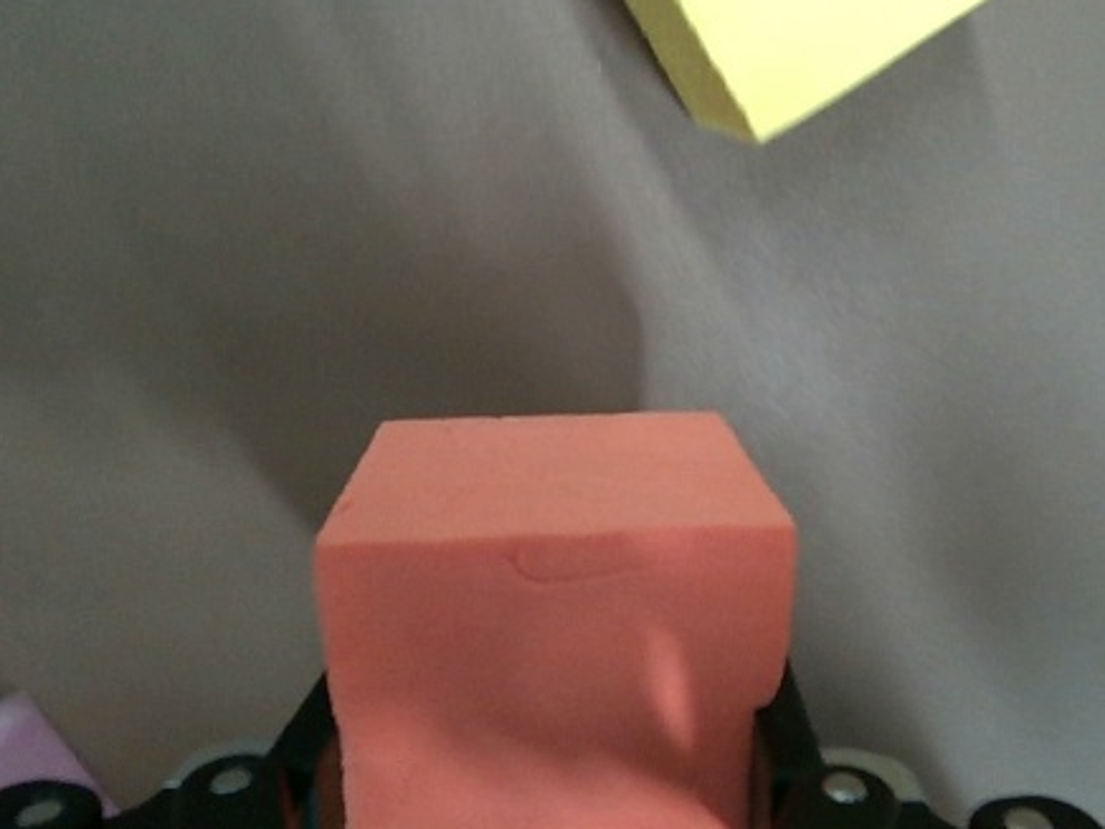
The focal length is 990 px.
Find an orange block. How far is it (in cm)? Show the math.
Position in the image: (558, 594)
Opposite edges: (331, 687), (780, 670)
Apparent span = sqrt((780 - 331)^2 + (687 - 670)^2) = 449 px
True span: about 5.8 cm
Depth = focal length * true span / apparent span = 990 * 5.8 / 449 = 12.8 cm
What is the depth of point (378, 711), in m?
0.12
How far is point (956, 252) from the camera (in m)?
0.21
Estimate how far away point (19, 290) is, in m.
0.20
